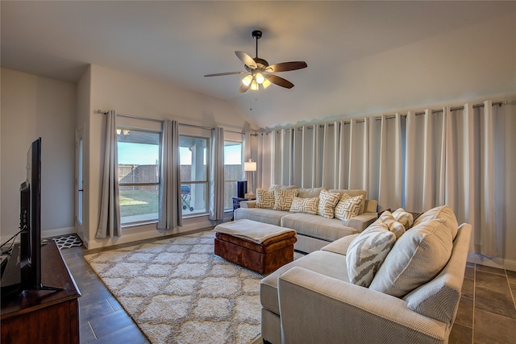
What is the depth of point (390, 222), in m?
1.74
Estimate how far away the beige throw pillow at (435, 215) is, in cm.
179.9
